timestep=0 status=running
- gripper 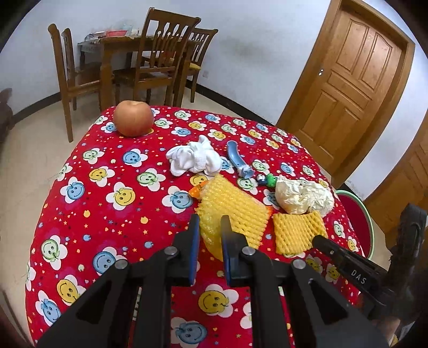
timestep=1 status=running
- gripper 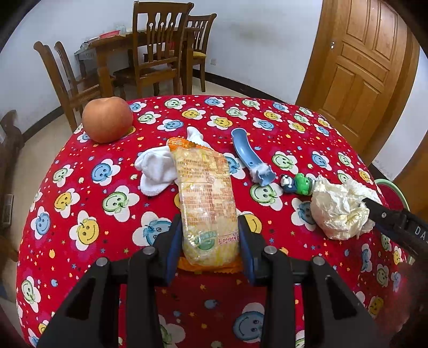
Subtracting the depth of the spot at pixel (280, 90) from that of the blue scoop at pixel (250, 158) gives -48.1 inches.
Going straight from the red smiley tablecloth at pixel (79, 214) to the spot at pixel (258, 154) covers 8.4 inches.
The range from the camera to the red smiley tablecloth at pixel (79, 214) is 4.8 inches.
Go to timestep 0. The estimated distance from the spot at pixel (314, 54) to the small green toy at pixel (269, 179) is 63.0 inches.
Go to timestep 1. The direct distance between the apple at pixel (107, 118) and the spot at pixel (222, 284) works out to 8.6 inches.
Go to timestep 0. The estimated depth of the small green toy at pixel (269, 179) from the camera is 10.0 inches.
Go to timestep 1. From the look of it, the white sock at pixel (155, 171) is 5.2 inches from the camera.
